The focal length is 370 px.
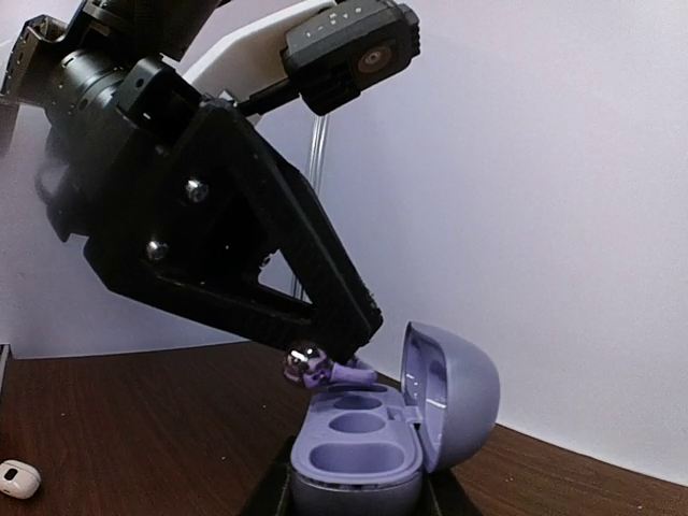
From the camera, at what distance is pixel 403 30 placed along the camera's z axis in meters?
0.116

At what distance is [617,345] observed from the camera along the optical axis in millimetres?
454

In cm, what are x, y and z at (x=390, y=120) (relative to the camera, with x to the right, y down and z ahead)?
(9.5, -30.6, 78.9)

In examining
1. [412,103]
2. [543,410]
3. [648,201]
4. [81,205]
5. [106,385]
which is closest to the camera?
[81,205]

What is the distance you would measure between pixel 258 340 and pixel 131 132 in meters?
0.071

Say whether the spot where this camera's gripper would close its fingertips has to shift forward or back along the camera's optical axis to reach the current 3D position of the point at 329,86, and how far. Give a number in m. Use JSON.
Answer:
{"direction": "forward", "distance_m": 0.033}

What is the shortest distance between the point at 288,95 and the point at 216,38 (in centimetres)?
75.9

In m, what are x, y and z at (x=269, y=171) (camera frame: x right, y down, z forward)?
(-0.022, -0.023, 0.097)

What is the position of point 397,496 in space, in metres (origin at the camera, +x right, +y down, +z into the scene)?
(0.009, 0.043, 0.055)

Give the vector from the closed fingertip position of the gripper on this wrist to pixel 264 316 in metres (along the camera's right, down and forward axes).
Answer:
(-0.026, -0.037, 0.011)

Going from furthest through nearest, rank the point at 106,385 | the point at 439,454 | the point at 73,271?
the point at 73,271
the point at 106,385
the point at 439,454

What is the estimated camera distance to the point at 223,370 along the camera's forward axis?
2.116 feet

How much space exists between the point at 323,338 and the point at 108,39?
0.566 ft

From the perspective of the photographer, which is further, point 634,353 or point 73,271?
point 73,271

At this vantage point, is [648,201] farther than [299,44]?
Yes

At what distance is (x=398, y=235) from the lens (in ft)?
2.534

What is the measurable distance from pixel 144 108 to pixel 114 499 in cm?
39.2

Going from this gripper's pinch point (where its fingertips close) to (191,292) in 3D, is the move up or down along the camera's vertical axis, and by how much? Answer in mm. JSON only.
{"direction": "up", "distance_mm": 43}

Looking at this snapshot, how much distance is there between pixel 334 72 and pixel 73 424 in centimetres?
52.7

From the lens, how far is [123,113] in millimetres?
86

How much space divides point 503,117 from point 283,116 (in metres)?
0.533

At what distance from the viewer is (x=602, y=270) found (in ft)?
1.579

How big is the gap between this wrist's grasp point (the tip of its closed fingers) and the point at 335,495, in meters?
0.041

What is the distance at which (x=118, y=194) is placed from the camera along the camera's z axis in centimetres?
9.1

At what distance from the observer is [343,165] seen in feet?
2.926

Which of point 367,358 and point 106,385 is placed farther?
point 367,358

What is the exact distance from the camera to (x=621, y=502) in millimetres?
315
